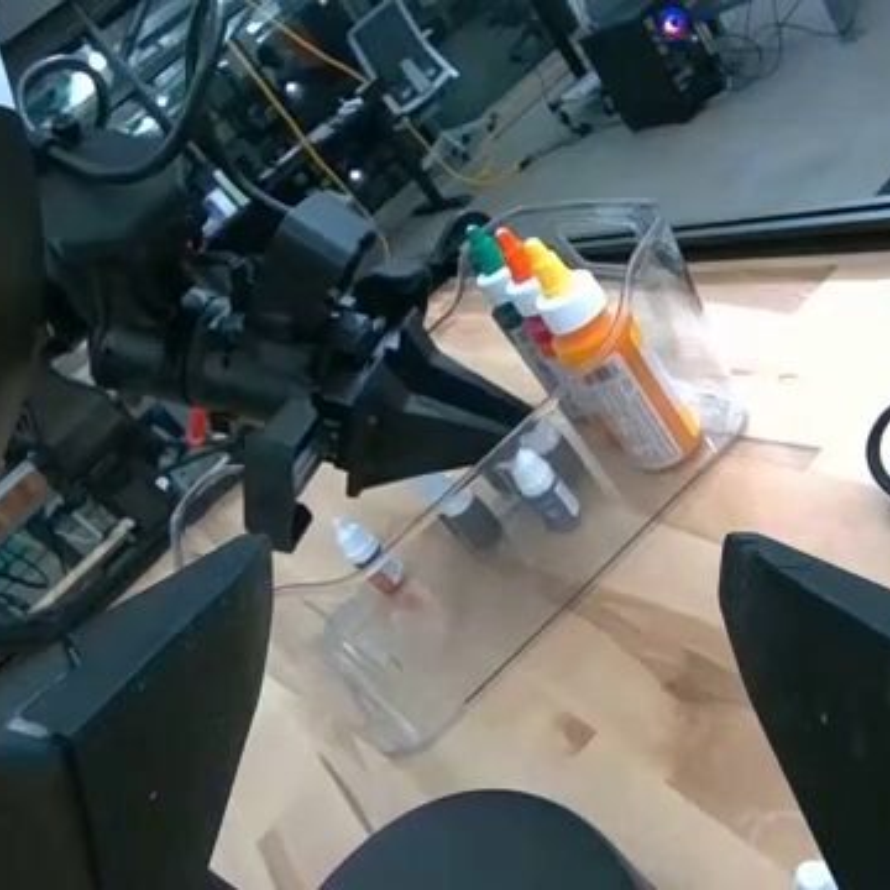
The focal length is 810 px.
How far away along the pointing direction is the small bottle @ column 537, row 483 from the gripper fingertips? 9.5 in
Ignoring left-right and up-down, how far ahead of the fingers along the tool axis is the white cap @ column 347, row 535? 11.3 in
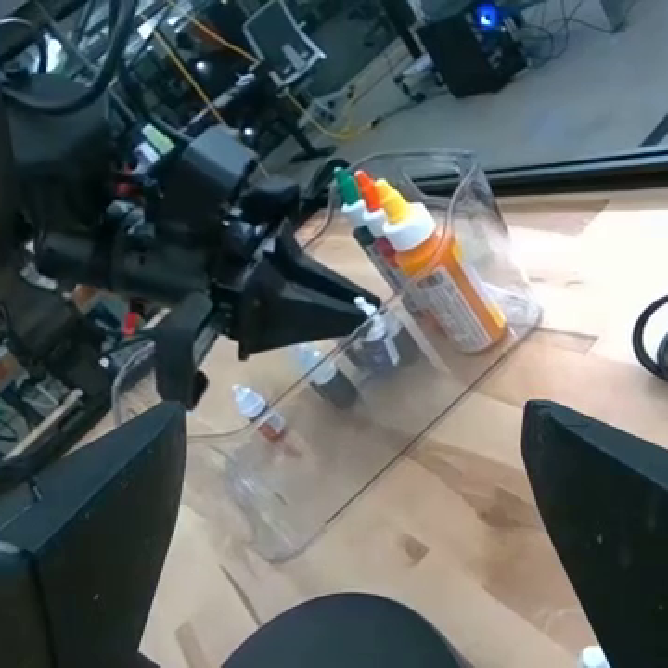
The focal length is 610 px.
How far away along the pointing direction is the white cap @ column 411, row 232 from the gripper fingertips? 10.3 in
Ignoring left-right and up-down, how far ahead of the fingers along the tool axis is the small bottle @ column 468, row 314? 9.6 in
